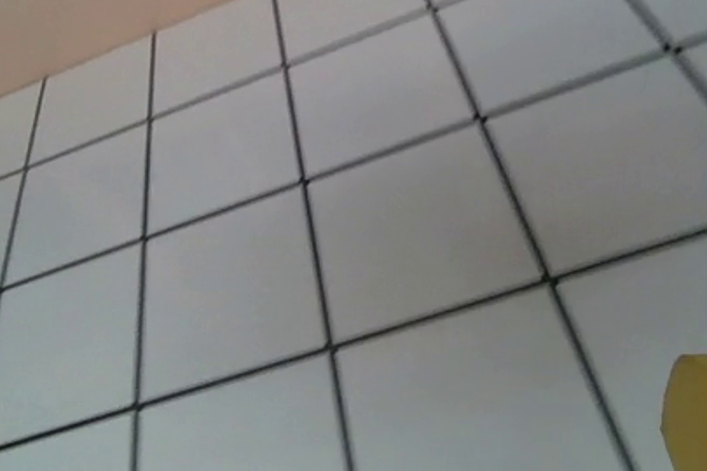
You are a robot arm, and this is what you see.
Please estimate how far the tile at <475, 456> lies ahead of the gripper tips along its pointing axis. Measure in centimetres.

11.2 cm

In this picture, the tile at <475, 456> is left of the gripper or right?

right

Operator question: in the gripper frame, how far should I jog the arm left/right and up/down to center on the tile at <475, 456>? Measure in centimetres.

right 6.1 cm, down 14.9 cm

